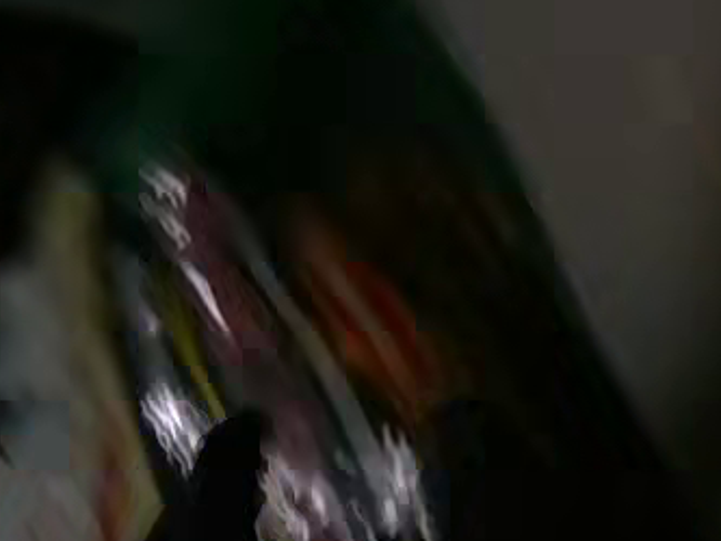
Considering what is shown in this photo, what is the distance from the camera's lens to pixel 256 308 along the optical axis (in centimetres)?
12.3

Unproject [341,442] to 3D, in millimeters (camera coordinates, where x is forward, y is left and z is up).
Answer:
(114, 3, -23)

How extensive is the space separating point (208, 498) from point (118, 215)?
63mm

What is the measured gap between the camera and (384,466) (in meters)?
0.111

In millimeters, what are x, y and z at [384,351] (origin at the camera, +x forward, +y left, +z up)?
(118, -3, -11)

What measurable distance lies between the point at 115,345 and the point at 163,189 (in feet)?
0.083

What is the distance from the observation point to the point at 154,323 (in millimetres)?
129

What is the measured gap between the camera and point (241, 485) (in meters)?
0.089

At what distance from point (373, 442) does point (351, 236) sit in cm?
2.9

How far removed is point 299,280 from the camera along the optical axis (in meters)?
0.123

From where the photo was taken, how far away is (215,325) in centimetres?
12.5

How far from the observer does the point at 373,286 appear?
0.397 feet

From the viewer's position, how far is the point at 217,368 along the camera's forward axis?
12.3 cm

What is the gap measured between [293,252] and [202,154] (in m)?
0.022

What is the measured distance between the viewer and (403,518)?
0.107m

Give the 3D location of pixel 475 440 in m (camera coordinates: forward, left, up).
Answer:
(0.095, -0.012, -0.018)

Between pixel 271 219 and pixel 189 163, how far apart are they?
0.017 m
